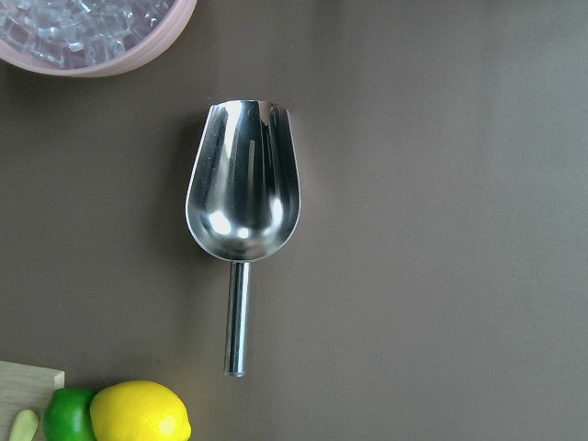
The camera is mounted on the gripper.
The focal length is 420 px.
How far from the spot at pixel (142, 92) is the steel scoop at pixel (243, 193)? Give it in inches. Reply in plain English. As the crow flies, the steel scoop at pixel (243, 193) to the spot at pixel (142, 92) is 5 inches.
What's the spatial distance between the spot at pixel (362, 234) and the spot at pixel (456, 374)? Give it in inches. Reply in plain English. A string stretched from the spot at pixel (362, 234) to the spot at pixel (456, 374) would measure 6 inches.
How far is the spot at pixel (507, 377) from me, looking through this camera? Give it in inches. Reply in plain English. From the look of it, the spot at pixel (507, 377) is 16 inches from the camera.
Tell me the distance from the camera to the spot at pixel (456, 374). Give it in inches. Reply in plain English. From the look of it, the spot at pixel (456, 374) is 16 inches from the camera.
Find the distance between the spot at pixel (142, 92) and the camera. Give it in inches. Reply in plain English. In this image, the depth of the spot at pixel (142, 92) is roughly 16 inches.
